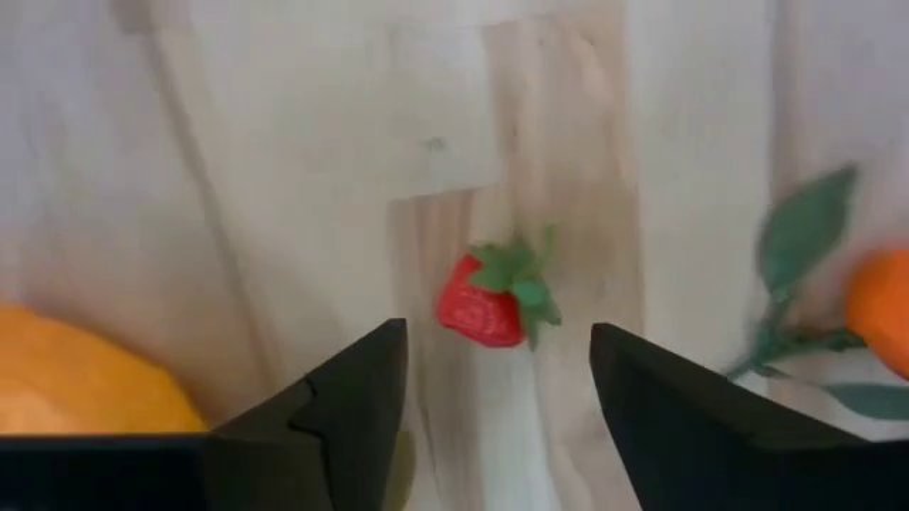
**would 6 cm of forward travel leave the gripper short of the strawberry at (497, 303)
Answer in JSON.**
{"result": false}

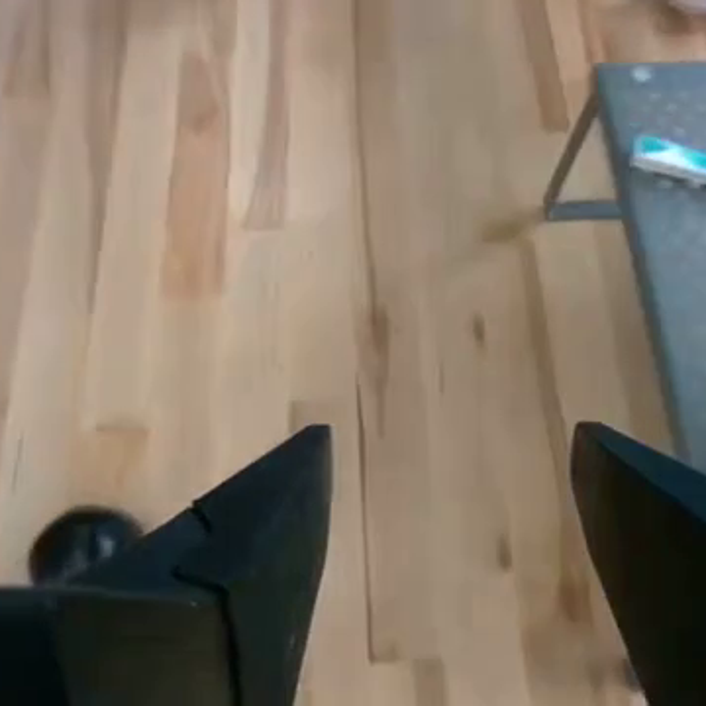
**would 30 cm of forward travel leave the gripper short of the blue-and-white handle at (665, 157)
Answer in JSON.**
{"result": false}

